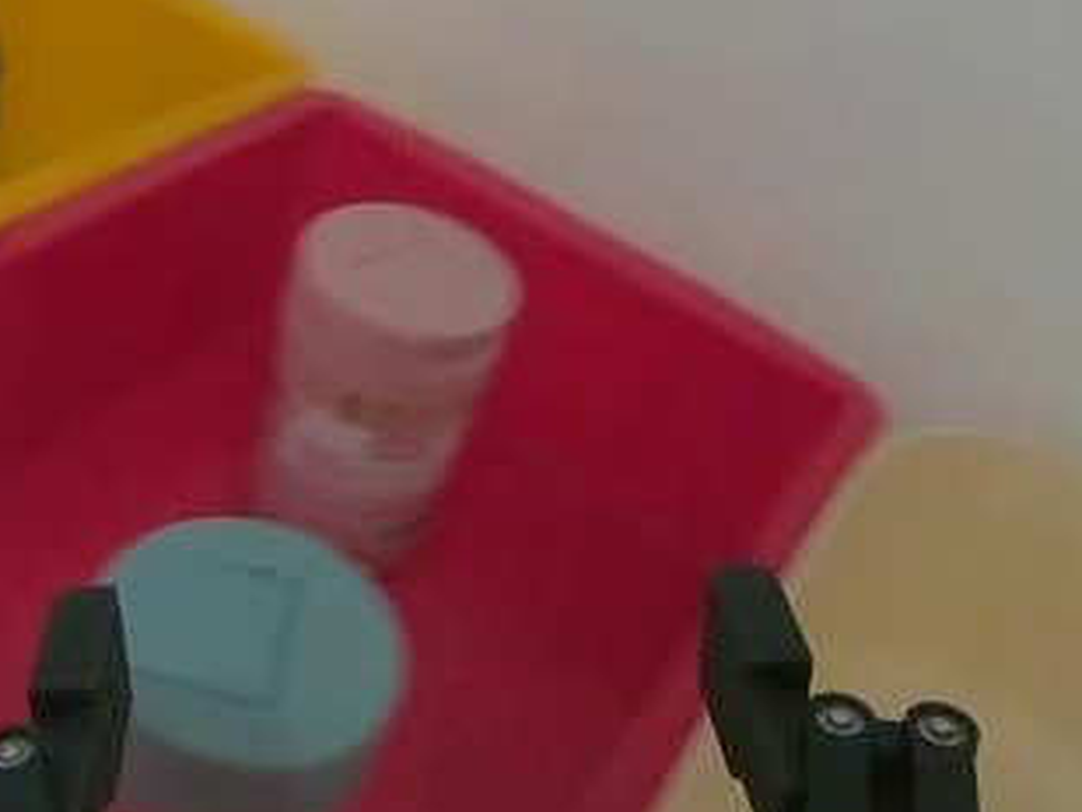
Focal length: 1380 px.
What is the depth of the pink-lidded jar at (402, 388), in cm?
31.1
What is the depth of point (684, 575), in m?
0.363
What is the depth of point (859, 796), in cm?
14.2
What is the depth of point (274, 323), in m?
0.408
